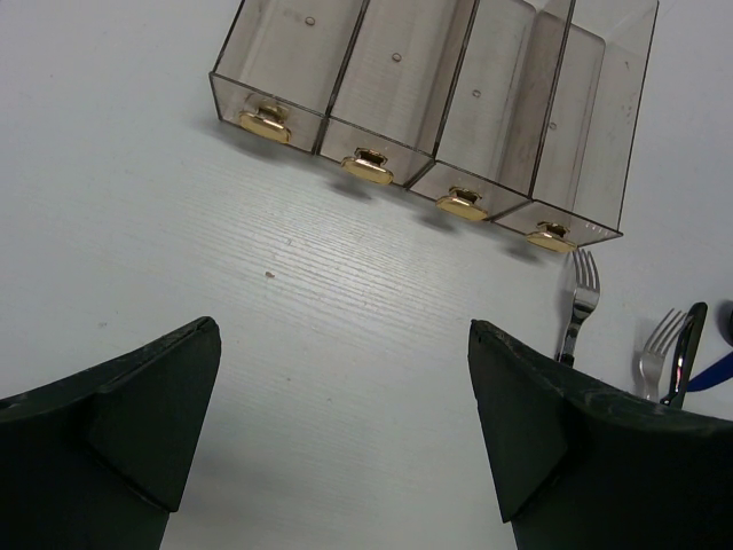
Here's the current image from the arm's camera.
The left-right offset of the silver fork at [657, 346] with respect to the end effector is 281 millimetres right.
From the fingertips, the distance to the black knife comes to 413 millimetres.
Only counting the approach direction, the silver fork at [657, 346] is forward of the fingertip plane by 132 millimetres.
